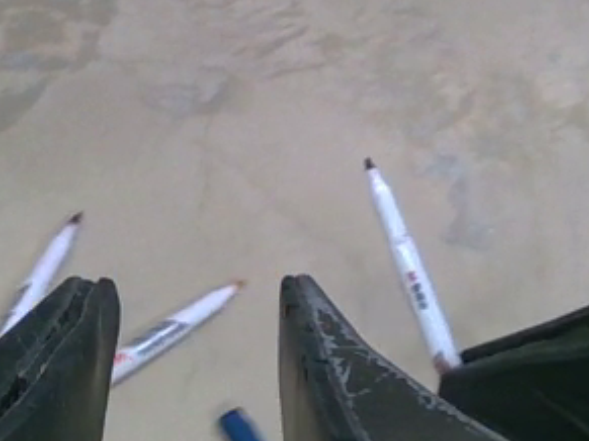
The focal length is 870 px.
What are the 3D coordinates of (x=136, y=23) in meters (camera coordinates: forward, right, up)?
(0.402, -0.075, 0.093)

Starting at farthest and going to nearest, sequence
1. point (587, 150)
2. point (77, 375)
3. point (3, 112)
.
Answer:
1. point (587, 150)
2. point (3, 112)
3. point (77, 375)

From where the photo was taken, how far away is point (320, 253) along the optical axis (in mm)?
420

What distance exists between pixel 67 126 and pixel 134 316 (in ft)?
0.283

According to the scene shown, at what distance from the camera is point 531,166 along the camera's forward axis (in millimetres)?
516

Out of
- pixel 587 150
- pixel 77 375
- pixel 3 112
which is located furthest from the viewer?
pixel 587 150

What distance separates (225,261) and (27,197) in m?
0.092

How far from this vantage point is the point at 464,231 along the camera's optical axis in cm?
47.2

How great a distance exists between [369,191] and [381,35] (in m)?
0.096

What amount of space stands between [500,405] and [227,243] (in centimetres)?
14.1

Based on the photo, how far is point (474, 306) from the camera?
1.512 ft

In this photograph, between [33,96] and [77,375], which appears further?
[33,96]

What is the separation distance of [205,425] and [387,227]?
0.141 metres

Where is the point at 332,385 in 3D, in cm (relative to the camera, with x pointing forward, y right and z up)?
(9.5, 0.4, -1.7)

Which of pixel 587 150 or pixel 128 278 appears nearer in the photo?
pixel 128 278

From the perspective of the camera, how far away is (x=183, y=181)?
0.391 m

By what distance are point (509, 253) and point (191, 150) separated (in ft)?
0.630

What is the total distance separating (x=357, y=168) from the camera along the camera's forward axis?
44.6cm

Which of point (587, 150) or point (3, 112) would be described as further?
point (587, 150)

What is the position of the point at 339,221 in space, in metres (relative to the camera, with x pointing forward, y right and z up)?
(0.430, 0.021, 0.000)

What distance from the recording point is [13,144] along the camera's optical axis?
354mm

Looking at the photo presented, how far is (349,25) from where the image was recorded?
474mm

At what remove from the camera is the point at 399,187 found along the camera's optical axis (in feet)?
1.503
